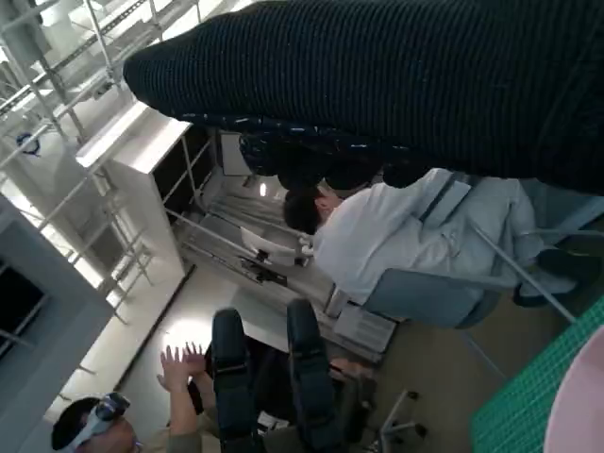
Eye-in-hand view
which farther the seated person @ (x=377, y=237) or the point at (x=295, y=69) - The seated person @ (x=377, y=237).
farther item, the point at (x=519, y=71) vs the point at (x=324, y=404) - The point at (x=324, y=404).
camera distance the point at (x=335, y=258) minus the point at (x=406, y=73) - 103.7 centimeters.
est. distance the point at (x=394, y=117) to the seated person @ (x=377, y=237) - 99.8 centimeters.
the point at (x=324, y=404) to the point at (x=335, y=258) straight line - 96.1 centimeters.
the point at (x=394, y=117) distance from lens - 7.5 centimeters.
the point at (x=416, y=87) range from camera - 7.2 centimeters.
